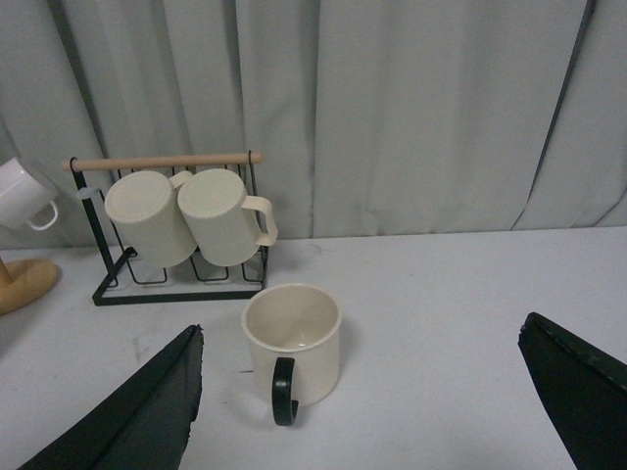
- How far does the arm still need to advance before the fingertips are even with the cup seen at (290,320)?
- About 25.3 cm
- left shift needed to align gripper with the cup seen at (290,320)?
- Yes
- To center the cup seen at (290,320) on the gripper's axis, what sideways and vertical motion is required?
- Left: 3.5 cm; down: 22.4 cm
